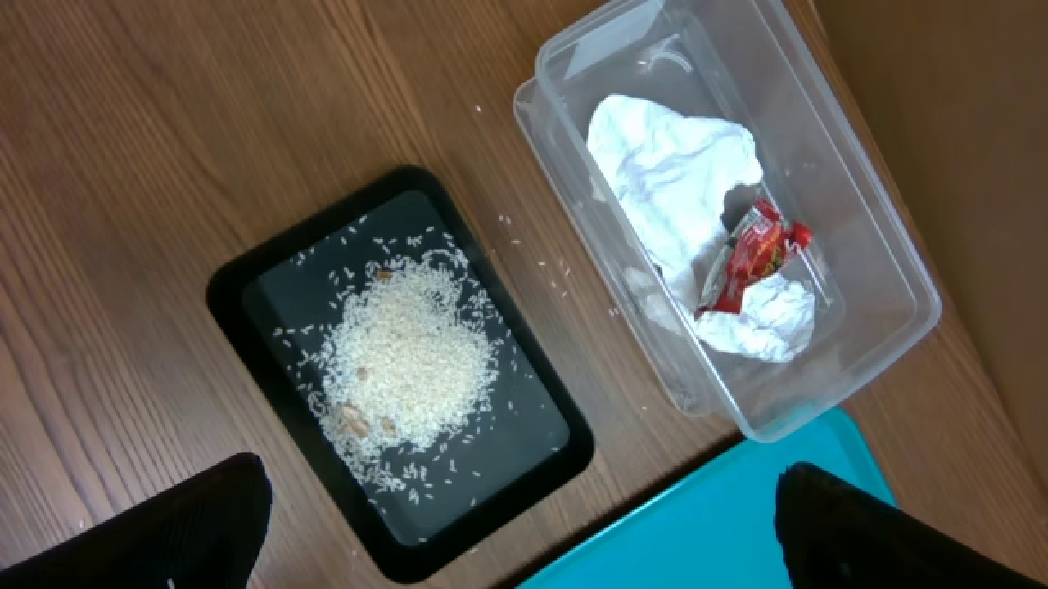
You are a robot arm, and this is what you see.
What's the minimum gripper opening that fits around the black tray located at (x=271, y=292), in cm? 20.1 cm
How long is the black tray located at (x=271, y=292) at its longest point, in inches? 11.3 in
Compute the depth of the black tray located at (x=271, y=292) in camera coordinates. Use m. 0.408 m
